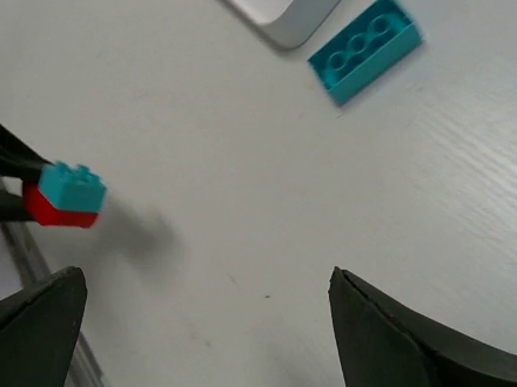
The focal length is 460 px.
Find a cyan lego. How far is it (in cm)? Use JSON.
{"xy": [383, 34], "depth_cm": 27.6}
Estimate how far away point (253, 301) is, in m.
0.33
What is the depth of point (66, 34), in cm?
53.6
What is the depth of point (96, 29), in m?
0.50
